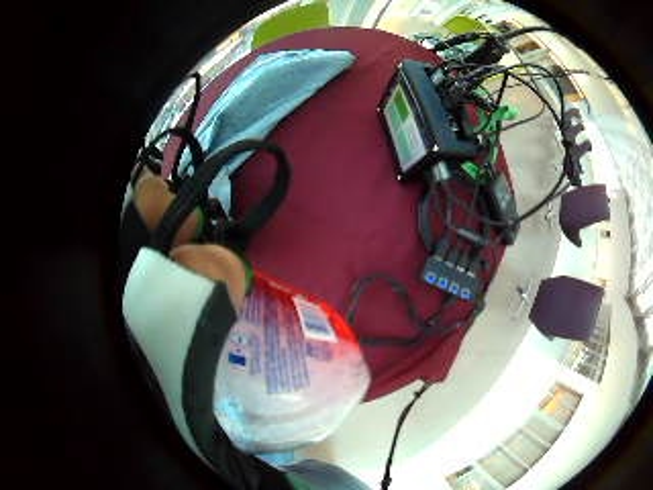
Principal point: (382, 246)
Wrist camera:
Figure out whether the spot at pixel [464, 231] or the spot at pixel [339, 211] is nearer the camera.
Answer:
the spot at pixel [464, 231]
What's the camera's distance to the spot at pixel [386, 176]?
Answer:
219mm
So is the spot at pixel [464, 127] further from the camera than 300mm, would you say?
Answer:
nope
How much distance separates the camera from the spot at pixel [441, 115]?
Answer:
125mm
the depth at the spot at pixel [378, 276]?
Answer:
218mm
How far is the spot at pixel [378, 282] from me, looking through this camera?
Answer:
230mm
